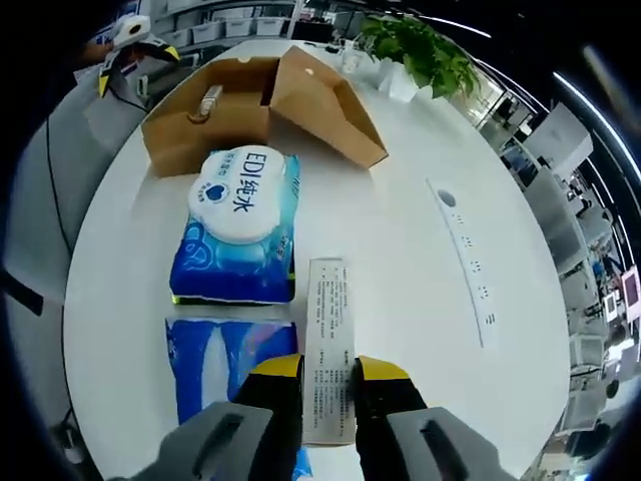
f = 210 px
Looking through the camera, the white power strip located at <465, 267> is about 265 mm away.
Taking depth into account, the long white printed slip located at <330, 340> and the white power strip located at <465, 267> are 251 mm apart.
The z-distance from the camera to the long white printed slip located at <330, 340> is 113 mm.
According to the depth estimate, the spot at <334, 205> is 244 mm from the camera.
